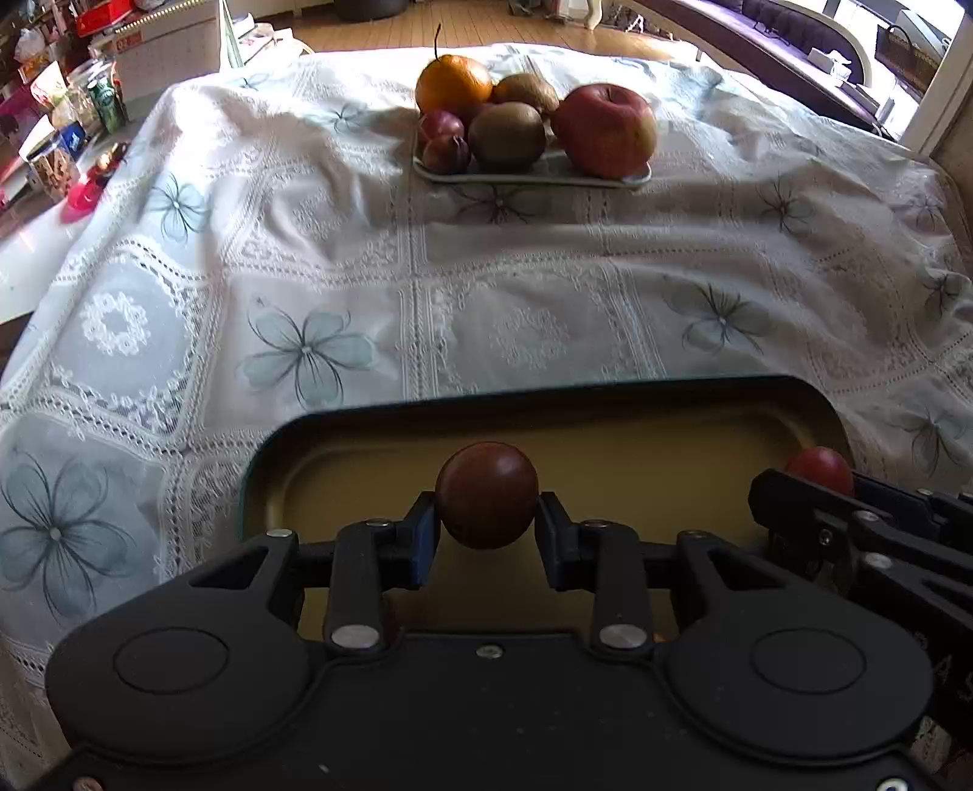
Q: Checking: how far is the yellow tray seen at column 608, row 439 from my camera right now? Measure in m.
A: ~0.224 m
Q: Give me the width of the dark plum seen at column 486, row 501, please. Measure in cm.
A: ~3.3 cm
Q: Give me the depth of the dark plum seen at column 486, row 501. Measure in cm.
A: ~13.4 cm
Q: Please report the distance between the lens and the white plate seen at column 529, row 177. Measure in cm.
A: ~30.2 cm
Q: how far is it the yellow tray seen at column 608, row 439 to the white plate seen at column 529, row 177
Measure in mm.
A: ~200 mm
